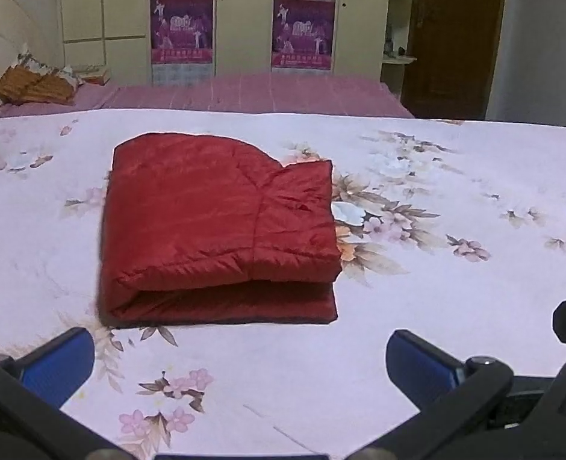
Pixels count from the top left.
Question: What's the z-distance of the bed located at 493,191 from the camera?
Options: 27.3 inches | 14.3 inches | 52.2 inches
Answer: 27.3 inches

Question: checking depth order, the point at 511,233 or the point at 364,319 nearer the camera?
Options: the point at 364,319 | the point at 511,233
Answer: the point at 364,319

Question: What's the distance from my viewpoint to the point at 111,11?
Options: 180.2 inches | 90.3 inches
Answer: 90.3 inches

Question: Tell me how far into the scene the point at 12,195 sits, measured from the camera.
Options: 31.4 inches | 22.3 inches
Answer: 22.3 inches

